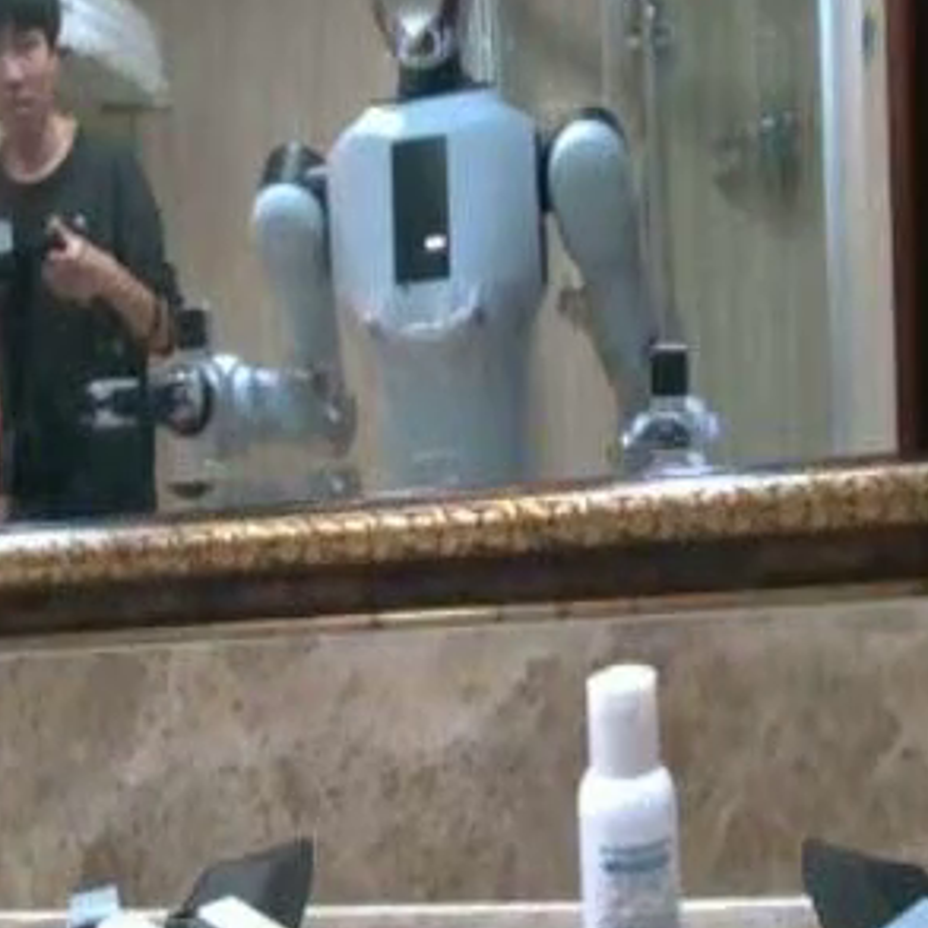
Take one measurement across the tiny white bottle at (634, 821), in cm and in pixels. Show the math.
True size ≈ 3.8 cm
Edge pixels: (578, 821), (679, 821)
Size in pixels = 679 - 578 = 101 px
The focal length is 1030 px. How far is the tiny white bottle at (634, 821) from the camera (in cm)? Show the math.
Depth = focal length · true size / size in pixels = 1030 · 3.8 / 101 = 38.8 cm
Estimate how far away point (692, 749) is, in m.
0.56
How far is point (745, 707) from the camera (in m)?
0.56
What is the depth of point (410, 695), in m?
0.58
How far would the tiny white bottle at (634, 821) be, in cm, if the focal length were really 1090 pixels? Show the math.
Depth = focal length · true size / size in pixels = 1090 · 3.8 / 101 = 41.0 cm
